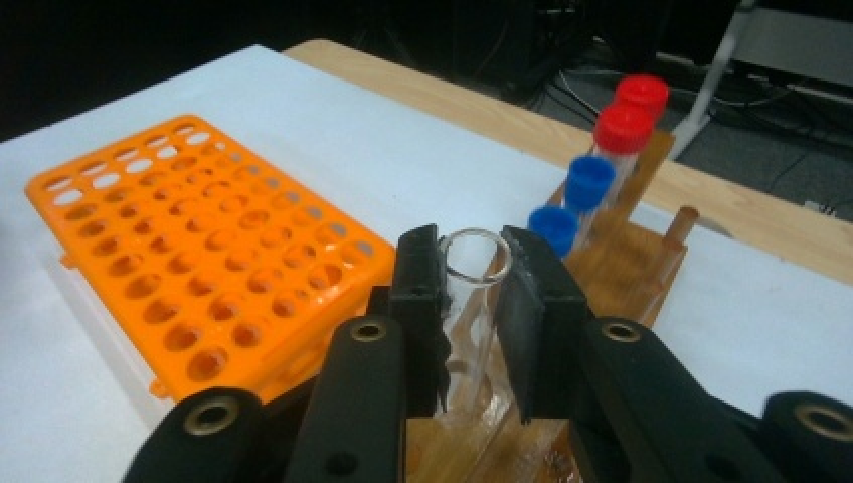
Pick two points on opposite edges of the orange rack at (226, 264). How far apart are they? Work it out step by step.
Physical size ≈ 12.0 cm
Edges: (115, 315), (304, 188)
Apparent size = √((304 - 115)² + (315 - 188)²) = 228 px
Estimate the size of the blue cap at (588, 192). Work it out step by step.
Physical size ≈ 2.0 cm
Edges: (584, 213), (595, 157)
Apparent size = √((595 - 584)² + (213 - 157)²) = 57 px
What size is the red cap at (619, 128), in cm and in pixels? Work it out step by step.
Physical size ≈ 1.9 cm
Edges: (599, 121), (648, 138)
Apparent size = √((648 - 599)² + (138 - 121)²) = 52 px
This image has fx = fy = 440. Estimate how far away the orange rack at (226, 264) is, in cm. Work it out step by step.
Distance = focal length × physical size / apparent size = 440 × 12.0 / 228 = 23.2 cm
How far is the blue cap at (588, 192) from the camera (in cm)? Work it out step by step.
Distance = focal length × physical size / apparent size = 440 × 2.0 / 57 = 15.4 cm
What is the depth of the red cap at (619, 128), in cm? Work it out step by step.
Distance = focal length × physical size / apparent size = 440 × 1.9 / 52 = 16.1 cm
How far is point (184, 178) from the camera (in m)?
0.289
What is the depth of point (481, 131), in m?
0.439
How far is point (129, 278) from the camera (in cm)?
22.7
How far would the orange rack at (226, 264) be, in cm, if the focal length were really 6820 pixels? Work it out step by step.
Distance = focal length × physical size / apparent size = 6820 × 12.0 / 228 = 358.9 cm
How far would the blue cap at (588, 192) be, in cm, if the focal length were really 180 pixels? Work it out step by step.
Distance = focal length × physical size / apparent size = 180 × 2.0 / 57 = 6.3 cm
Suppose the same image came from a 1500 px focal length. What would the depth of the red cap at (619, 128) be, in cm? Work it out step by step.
Distance = focal length × physical size / apparent size = 1500 × 1.9 / 52 = 54.8 cm
